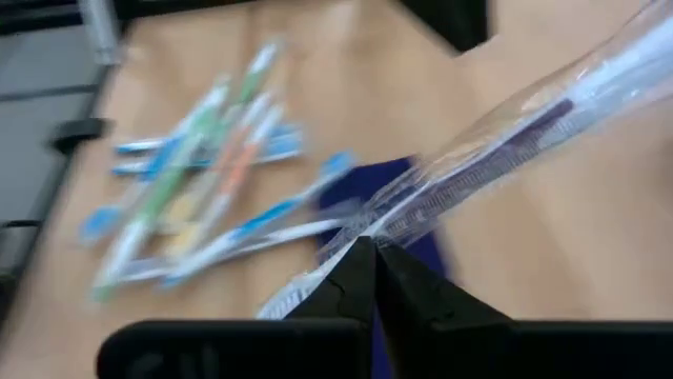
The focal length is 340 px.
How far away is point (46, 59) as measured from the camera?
17.68 inches

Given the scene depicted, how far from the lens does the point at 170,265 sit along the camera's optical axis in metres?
0.25

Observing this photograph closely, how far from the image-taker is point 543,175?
28.7cm

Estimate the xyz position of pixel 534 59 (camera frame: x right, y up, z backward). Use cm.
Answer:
(21.6, 14.4, -37.0)

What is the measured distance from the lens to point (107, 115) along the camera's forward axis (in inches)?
14.79

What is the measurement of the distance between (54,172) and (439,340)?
0.41 meters

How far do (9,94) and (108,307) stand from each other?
35.3 centimetres

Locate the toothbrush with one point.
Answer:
(370,230)

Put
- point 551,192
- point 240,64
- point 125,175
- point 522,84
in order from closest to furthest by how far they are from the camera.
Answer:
point 551,192
point 125,175
point 522,84
point 240,64

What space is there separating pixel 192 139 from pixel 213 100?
4.9cm

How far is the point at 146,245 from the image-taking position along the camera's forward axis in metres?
0.27

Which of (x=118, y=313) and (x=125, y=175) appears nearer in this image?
(x=118, y=313)

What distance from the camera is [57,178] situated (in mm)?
330

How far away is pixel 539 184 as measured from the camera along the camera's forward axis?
0.28m

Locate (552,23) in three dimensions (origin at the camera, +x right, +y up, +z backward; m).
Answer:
(0.256, 0.200, -0.403)

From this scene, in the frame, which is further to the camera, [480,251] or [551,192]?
[551,192]

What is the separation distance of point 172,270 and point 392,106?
248 millimetres

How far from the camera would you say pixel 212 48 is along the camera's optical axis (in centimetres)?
42.9
